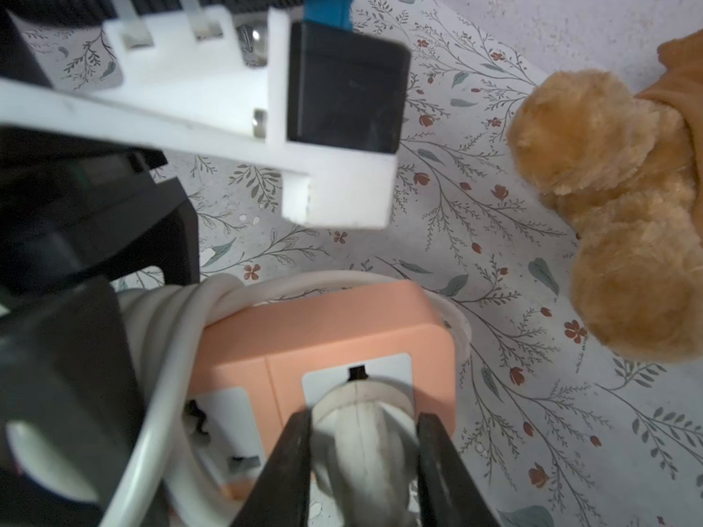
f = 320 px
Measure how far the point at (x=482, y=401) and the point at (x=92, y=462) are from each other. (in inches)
About 8in.
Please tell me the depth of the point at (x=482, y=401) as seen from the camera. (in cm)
About 22cm.
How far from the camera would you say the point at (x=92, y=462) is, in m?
About 0.07m.
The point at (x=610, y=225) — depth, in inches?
About 7in.
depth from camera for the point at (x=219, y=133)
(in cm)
About 7cm.
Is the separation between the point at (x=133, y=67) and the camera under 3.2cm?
Nope.
